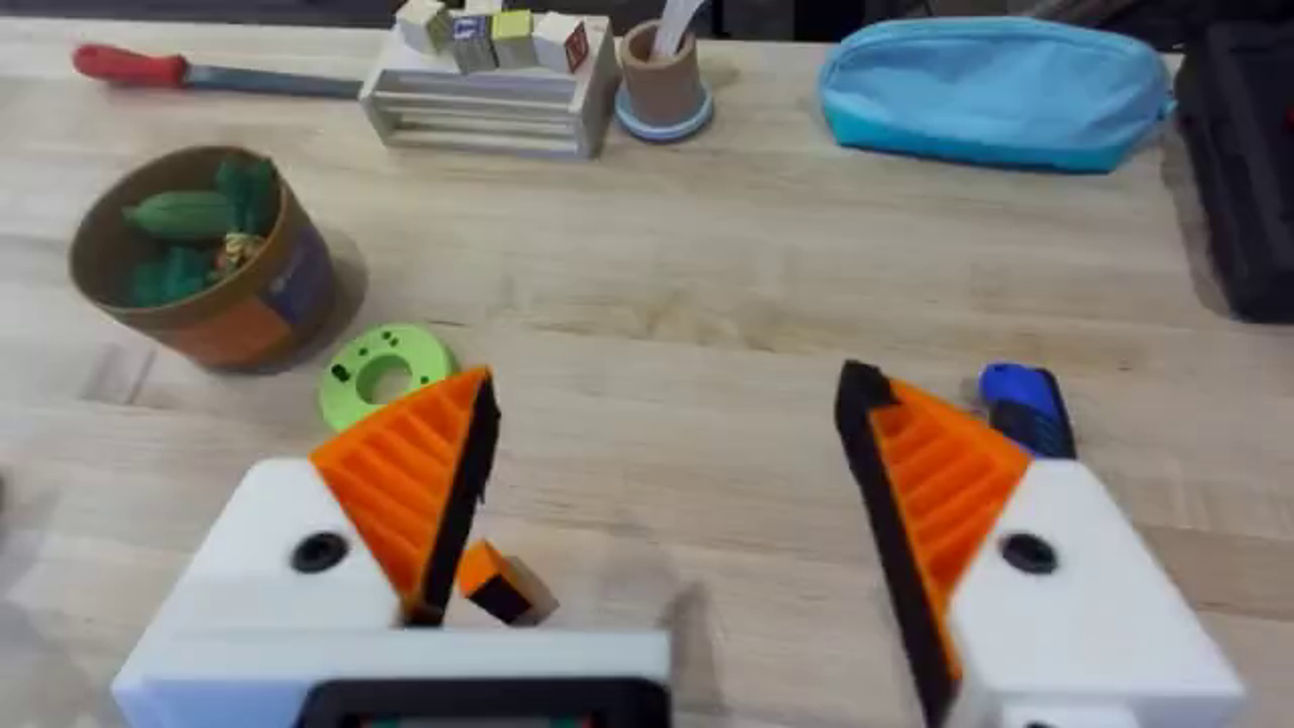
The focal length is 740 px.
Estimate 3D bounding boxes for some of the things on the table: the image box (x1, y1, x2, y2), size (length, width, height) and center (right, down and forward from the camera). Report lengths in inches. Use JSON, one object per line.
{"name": "brown pot", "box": [71, 146, 336, 368], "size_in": [5.5, 5.2, 3.6], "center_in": [-11.5, -2.6, 20.4]}

